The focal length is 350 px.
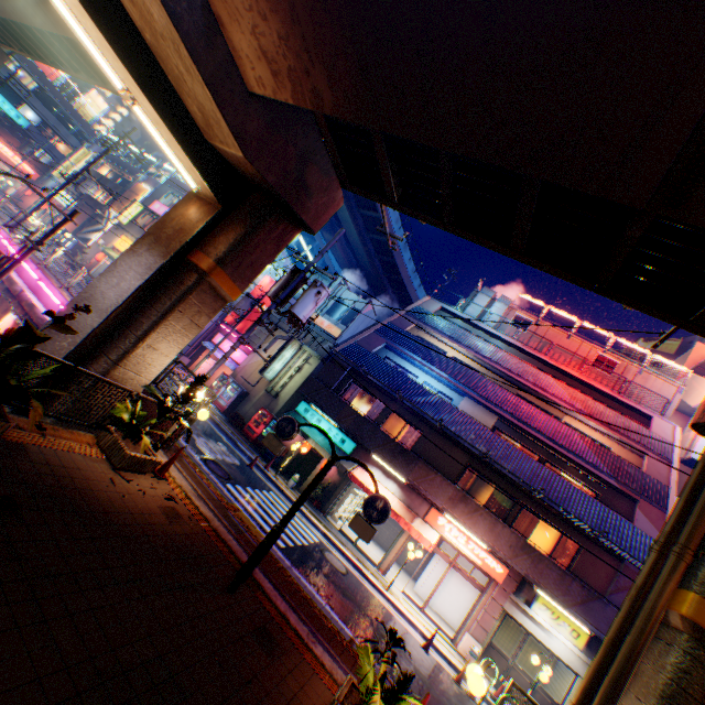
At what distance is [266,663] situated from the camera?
18.8ft

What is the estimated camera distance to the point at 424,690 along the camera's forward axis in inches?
397

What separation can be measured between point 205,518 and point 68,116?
70530mm

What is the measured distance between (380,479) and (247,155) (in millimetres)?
15926

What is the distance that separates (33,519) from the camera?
4.90m

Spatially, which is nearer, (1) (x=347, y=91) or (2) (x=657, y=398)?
(1) (x=347, y=91)

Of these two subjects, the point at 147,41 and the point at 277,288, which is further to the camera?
the point at 277,288

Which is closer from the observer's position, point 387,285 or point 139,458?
point 139,458

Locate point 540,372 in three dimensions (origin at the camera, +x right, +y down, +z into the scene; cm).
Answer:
(1224, 133, 2297)

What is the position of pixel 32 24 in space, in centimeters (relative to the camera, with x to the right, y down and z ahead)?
(-1126, -1153, 1240)

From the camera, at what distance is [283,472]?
20.8m

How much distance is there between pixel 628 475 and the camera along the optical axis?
57.4ft

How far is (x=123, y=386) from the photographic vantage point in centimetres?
827

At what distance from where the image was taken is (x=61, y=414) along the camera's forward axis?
27.2 feet

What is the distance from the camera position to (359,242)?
43000 millimetres

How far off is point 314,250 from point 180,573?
57234 millimetres

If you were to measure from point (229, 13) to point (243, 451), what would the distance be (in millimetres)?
17493

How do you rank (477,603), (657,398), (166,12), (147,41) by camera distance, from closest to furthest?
1. (166,12)
2. (147,41)
3. (477,603)
4. (657,398)

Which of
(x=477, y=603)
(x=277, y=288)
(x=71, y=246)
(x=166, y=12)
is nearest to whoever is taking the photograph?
(x=166, y=12)

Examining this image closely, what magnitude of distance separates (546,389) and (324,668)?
1987cm

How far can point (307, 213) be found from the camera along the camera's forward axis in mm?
9922

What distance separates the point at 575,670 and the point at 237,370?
23666 millimetres

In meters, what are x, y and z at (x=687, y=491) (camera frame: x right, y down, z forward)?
(5.42, 2.25, 5.69)
